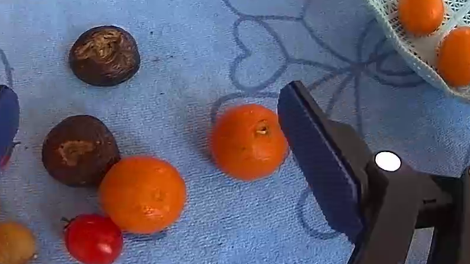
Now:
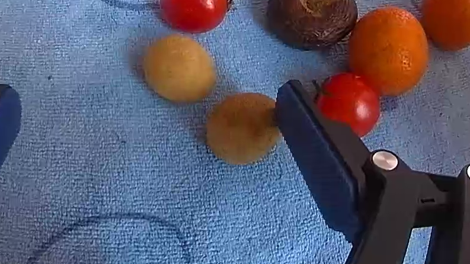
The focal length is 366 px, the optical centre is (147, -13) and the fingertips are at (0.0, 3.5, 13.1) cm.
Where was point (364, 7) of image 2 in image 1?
[139, 146]
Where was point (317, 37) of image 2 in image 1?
[71, 182]
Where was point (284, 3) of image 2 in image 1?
[47, 152]
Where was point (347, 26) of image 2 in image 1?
[101, 171]
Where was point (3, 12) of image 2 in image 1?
out of view
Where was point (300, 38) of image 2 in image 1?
[59, 181]
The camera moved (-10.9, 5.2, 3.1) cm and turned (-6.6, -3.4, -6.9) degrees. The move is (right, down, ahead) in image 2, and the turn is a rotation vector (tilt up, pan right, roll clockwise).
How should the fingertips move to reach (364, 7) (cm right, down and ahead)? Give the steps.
Same point in image 1: (139, 146)
Lens distortion: too large to triangulate
Estimated depth: about 16.6 cm
Right of the camera: about 11.3 cm
Down from the camera: about 1.1 cm
Offset = (right, down, depth) - fingertips = (11.3, 1.1, 16.6) - (0.0, 3.5, 13.1) = (11.3, -2.4, 3.5) cm
Between the fingers? no
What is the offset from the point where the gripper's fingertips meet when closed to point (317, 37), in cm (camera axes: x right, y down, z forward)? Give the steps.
Same point in image 1: (71, 182)
Lens distortion: too large to triangulate
Estimated depth: about 14.1 cm
Right of the camera: about 7.1 cm
Down from the camera: about 2.1 cm
Offset = (right, down, depth) - fingertips = (7.1, 2.1, 14.1) - (0.0, 3.5, 13.1) = (7.1, -1.4, 1.0) cm
Between the fingers? no
